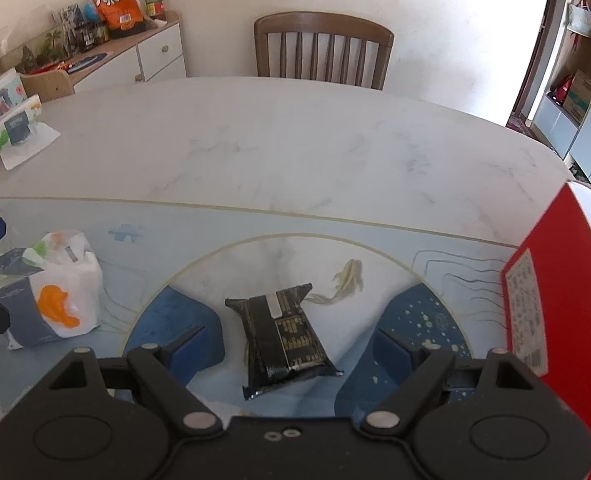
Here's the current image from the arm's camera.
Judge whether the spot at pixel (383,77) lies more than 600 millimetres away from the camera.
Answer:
Yep
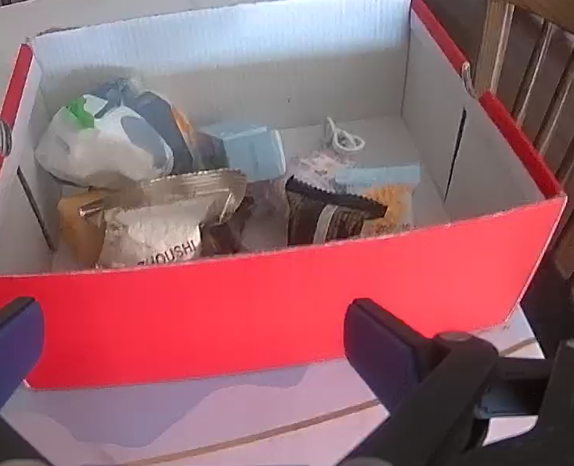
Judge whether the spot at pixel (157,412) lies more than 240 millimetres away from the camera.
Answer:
Yep
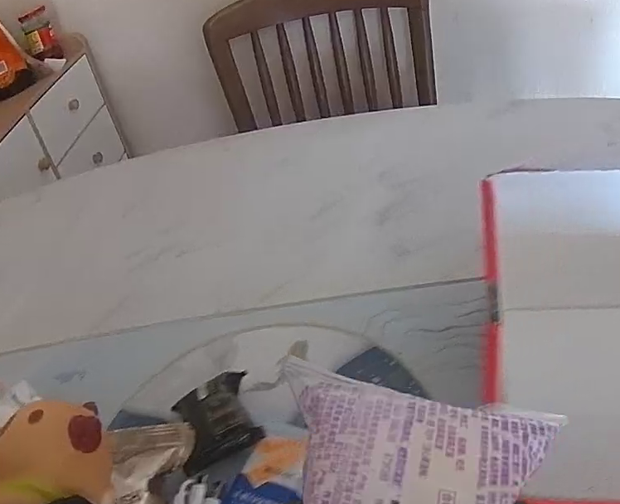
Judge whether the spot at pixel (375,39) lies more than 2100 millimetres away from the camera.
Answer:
Nope
